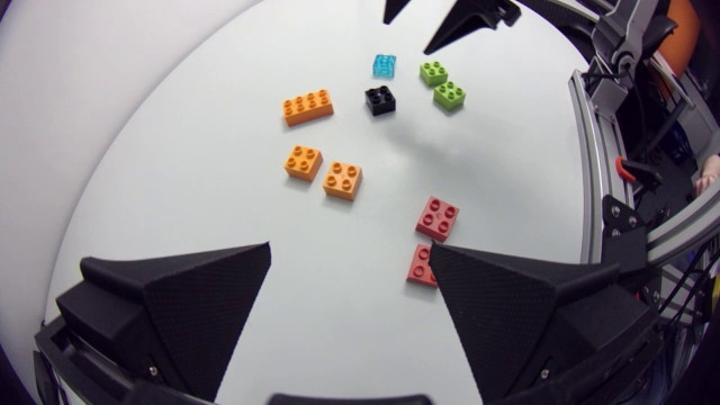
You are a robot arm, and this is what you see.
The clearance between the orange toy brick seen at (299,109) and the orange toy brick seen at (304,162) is 0.052 metres.
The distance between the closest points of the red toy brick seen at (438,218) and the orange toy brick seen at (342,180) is 0.066 metres.
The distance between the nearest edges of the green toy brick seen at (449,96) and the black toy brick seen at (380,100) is 0.054 metres.
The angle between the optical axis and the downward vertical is 25°.
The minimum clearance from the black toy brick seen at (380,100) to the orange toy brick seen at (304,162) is 0.086 metres.
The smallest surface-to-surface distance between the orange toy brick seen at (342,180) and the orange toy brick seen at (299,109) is 0.090 metres.
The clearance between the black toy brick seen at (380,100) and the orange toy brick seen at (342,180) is 0.086 metres.
